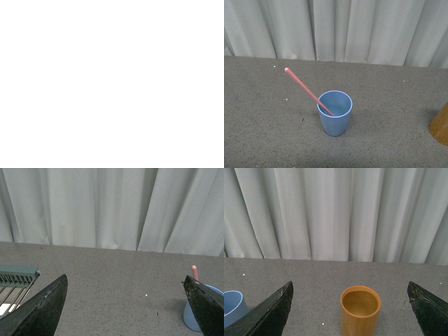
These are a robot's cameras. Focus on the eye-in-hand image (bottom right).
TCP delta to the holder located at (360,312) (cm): 5.1 to the right, 22.7 down and 14.8 forward
